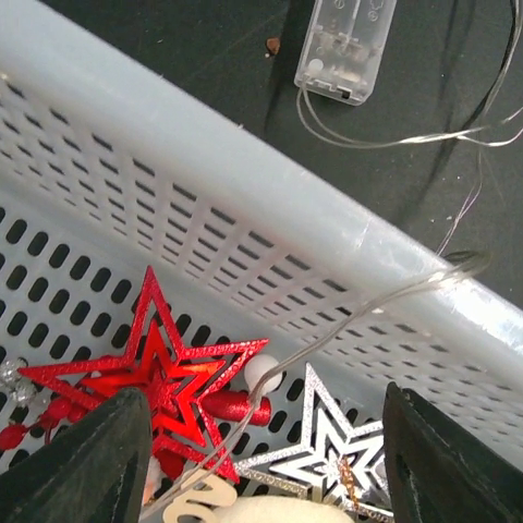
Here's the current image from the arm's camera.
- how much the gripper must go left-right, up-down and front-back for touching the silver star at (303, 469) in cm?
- right: 1.4 cm, then down: 8.4 cm, then forward: 5.3 cm
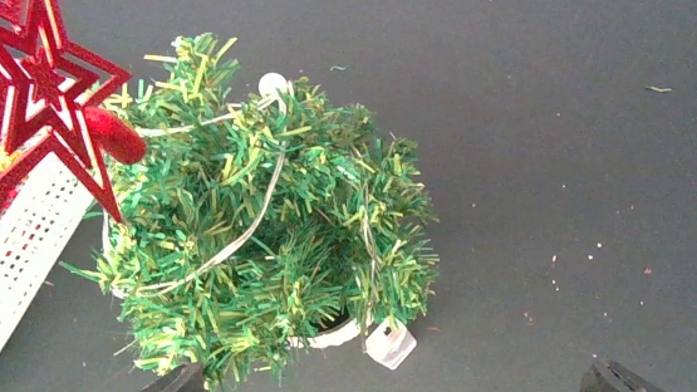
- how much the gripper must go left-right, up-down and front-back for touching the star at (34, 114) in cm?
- left: 9.6 cm, then up: 4.0 cm, then forward: 5.4 cm
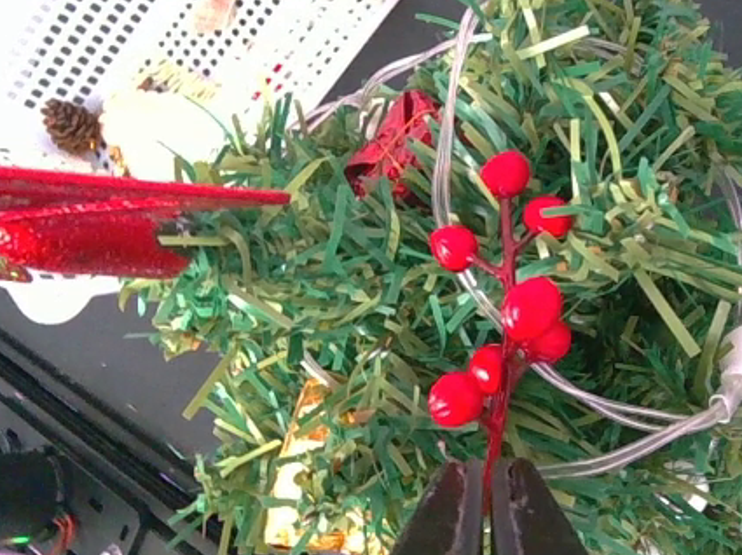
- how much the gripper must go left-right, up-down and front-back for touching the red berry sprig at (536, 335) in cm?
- right: 0.9 cm, then up: 0.9 cm, then forward: 2.6 cm
